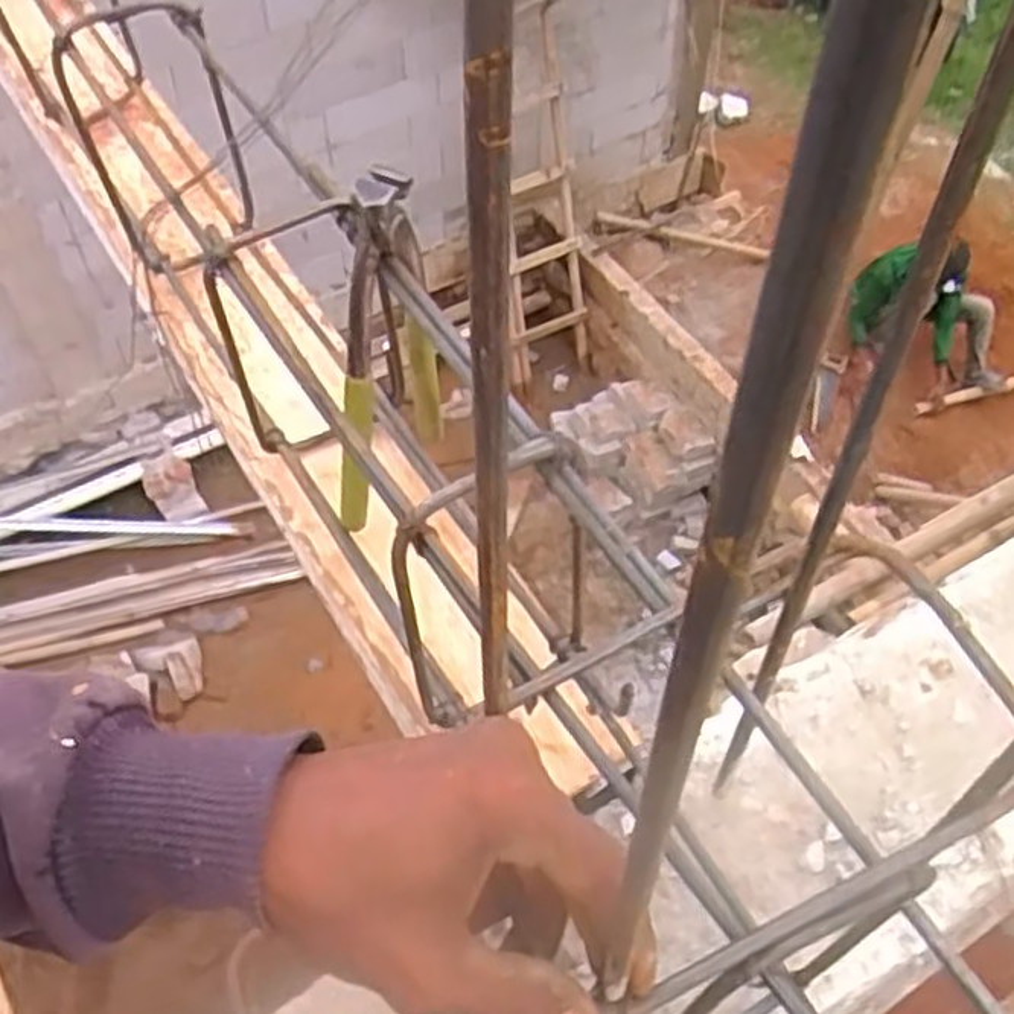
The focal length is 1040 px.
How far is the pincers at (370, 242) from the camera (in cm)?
55.6
